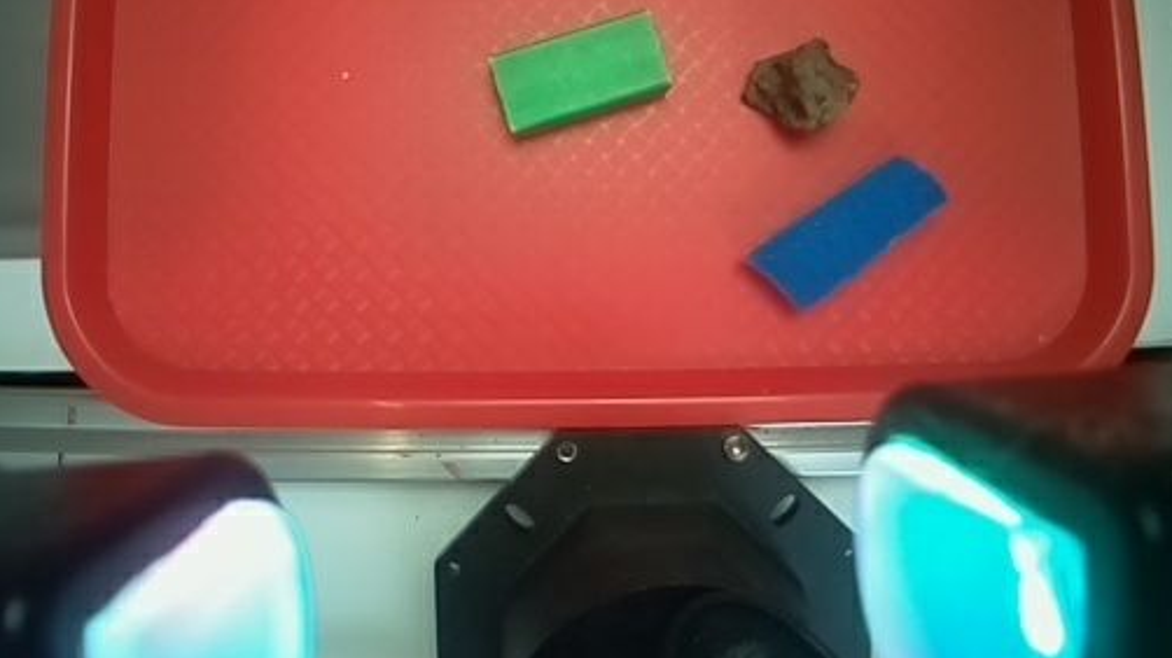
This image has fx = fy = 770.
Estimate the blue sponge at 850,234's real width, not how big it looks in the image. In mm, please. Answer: I'd say 29 mm.
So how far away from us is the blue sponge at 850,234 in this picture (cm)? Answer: Looks like 28.9 cm.
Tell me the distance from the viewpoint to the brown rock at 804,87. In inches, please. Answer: 10.8 in from the camera.
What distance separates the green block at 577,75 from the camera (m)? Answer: 0.291 m.
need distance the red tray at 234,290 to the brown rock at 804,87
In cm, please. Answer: Just about 22.6 cm.
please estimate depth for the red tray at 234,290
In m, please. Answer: About 0.291 m from the camera.
